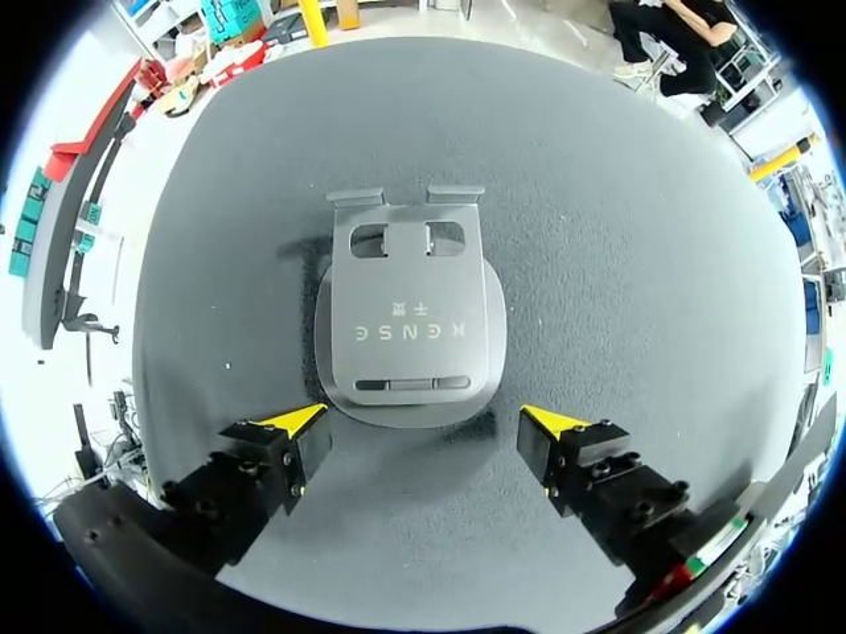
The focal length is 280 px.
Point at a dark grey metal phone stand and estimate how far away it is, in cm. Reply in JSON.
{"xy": [410, 316], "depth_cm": 10.2}
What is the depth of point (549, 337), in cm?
12.0
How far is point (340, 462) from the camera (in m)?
0.112
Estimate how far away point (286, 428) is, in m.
0.080
